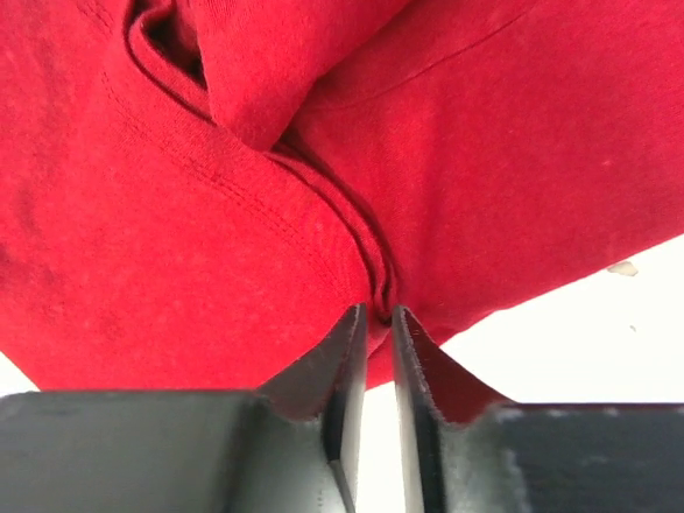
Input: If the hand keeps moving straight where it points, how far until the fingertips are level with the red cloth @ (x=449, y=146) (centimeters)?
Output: Around 4.2 cm
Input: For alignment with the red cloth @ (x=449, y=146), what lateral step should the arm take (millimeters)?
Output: Right: 23 mm
